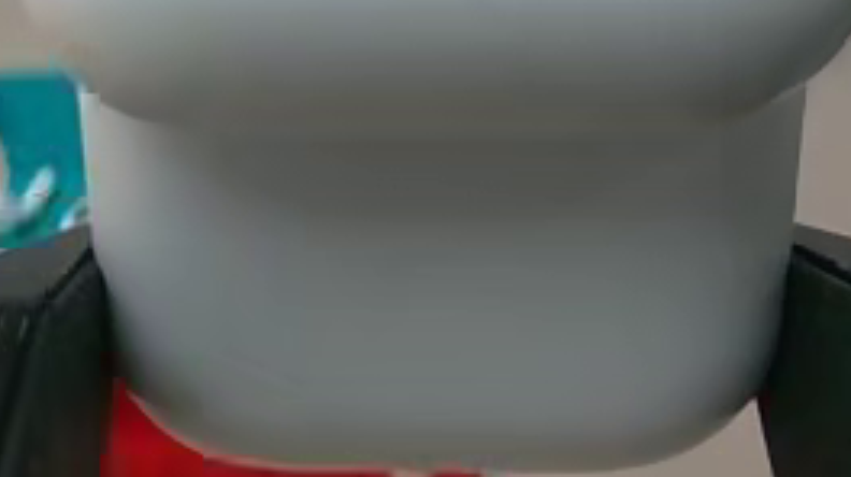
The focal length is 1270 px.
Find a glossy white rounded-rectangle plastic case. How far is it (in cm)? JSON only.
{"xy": [452, 114], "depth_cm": 7.4}
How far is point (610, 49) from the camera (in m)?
0.070
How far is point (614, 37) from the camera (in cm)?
7.0
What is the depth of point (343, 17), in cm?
7.0
